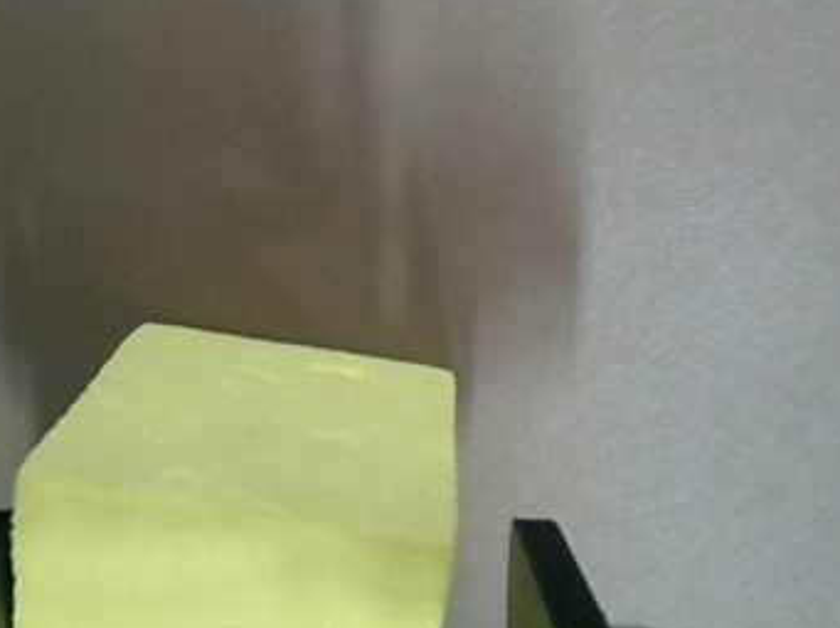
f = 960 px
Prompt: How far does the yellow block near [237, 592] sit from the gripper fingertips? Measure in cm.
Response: approx 4.0 cm

